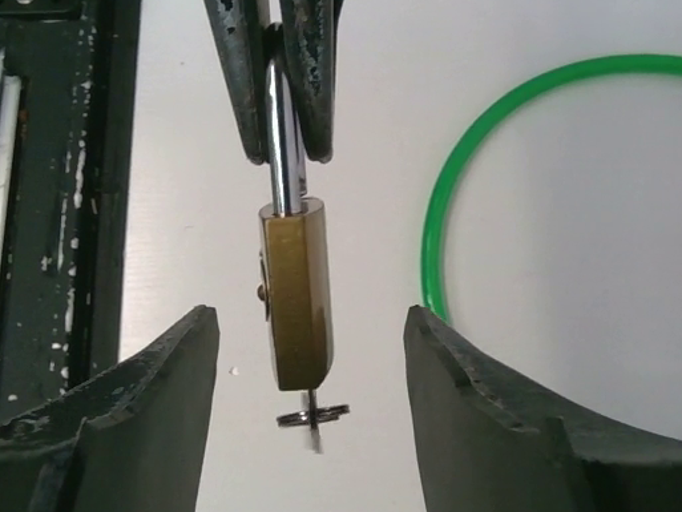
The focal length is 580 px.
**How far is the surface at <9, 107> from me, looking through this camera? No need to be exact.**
37 cm

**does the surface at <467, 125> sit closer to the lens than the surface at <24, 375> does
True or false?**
False

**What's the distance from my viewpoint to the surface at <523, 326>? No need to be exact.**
36 cm

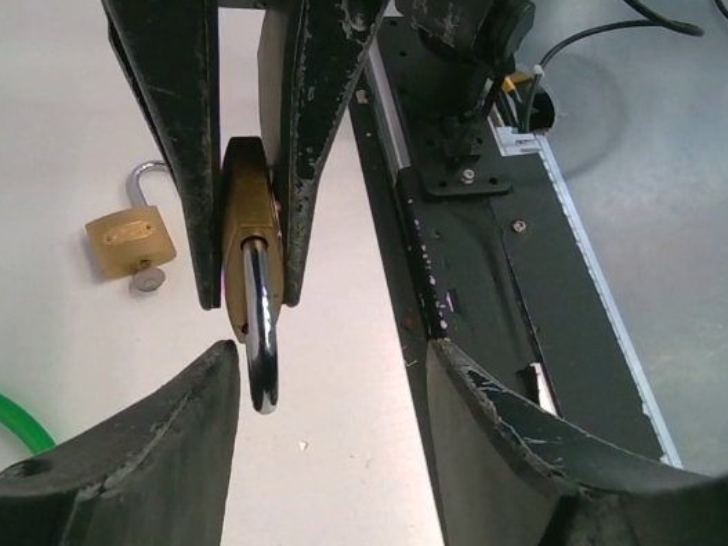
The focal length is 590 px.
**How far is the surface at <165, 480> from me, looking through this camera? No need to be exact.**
8 cm

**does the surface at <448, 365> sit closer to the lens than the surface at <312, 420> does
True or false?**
True

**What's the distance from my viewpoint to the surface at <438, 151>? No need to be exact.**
46 cm

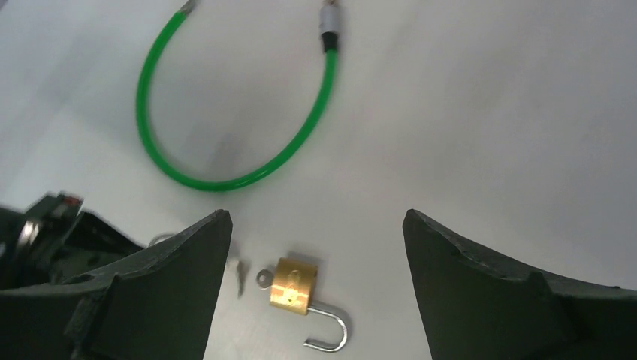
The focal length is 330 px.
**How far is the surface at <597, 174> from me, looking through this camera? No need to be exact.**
29 cm

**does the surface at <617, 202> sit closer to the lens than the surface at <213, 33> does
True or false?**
True

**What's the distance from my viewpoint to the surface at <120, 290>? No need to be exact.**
7 cm

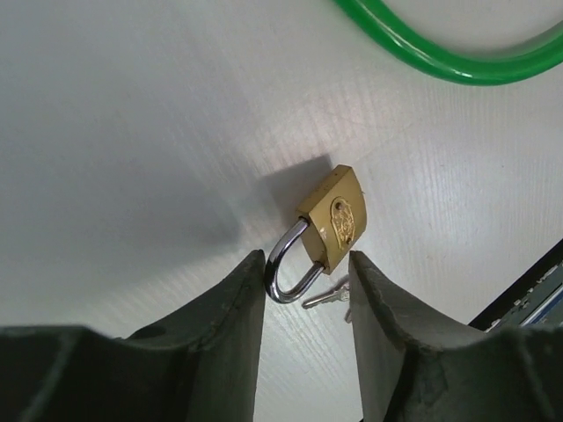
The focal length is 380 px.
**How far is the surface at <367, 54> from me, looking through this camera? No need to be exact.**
14 cm

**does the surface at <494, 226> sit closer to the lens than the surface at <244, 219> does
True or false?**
False

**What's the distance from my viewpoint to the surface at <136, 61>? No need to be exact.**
11 cm

